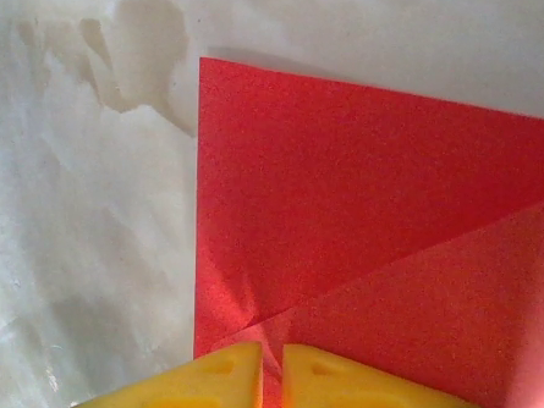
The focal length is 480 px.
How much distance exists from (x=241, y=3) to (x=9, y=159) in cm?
12.4

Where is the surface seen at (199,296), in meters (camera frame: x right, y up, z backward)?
(-0.015, -0.020, -0.105)

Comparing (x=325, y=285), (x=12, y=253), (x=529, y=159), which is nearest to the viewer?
(x=529, y=159)

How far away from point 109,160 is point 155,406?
0.070m

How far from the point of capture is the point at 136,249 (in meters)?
0.124

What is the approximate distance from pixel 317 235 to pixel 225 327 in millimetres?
35

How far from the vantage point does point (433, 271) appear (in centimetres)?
6.8

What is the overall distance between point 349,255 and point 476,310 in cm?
2.0

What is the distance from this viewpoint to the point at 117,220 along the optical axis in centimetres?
12.7

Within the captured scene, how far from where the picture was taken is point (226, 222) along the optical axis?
9.4 cm

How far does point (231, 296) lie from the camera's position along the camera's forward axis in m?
0.098

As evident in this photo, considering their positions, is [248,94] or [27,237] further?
[27,237]

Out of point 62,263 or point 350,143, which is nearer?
point 350,143

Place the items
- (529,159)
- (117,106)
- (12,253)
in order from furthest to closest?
(12,253) → (117,106) → (529,159)

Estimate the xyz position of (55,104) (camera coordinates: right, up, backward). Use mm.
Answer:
(-61, 28, -134)

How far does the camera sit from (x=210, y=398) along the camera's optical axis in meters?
0.071

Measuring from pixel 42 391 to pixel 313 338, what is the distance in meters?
0.168

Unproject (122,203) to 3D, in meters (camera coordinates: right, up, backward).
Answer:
(-0.038, 0.000, -0.122)

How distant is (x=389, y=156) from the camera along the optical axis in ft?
0.224

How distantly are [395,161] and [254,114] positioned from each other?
27 millimetres

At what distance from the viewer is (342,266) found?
0.078m

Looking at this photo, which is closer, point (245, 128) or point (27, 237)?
point (245, 128)

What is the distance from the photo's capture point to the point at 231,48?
0.276 ft
